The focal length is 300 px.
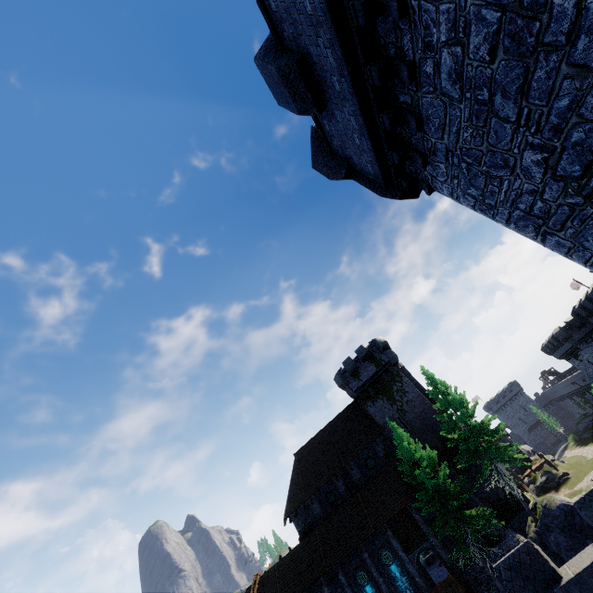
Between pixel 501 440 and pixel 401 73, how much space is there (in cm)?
7540

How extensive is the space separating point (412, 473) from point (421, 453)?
1.84 meters

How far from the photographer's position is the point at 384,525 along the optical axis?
88.7 ft

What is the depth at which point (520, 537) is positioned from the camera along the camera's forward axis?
75.5 feet

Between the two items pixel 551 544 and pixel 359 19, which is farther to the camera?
pixel 551 544

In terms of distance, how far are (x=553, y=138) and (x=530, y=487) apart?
2691 inches

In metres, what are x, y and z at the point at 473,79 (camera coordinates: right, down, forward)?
(2.58, -3.17, 4.33)

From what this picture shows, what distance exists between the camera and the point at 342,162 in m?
9.31

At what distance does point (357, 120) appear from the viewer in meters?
6.95

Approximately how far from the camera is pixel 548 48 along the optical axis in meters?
3.33

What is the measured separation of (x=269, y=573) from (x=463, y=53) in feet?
141

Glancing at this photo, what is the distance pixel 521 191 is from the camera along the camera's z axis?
5.21 meters

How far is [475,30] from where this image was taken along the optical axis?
379 cm

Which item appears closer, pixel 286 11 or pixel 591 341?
pixel 286 11

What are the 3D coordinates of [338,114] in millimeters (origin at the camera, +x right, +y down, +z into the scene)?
(1054, -4553, 7414)

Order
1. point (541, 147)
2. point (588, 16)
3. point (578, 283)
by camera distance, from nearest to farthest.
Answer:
point (588, 16)
point (541, 147)
point (578, 283)

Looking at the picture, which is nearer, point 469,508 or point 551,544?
point 551,544

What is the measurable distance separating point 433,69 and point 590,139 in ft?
8.10

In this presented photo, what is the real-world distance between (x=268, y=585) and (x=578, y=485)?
4944 centimetres

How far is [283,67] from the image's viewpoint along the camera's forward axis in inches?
269

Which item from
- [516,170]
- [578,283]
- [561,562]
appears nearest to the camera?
[516,170]

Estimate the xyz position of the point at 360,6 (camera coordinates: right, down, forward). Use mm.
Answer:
(980, -4406, 4512)

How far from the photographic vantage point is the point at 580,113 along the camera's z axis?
3574 mm
